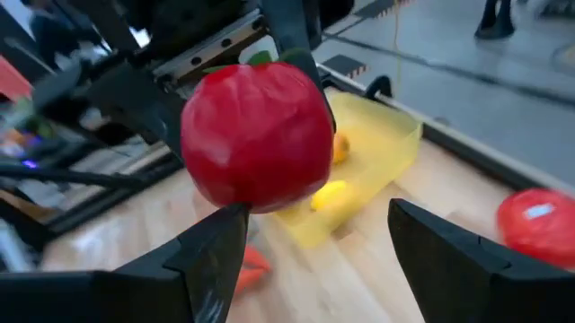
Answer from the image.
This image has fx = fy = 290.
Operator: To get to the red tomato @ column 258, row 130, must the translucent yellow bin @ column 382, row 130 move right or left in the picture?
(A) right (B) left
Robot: B
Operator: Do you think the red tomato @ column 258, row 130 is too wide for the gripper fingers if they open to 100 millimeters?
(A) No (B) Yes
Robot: A
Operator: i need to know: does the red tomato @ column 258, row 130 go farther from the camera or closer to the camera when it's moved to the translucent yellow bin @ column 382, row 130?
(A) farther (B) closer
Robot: A
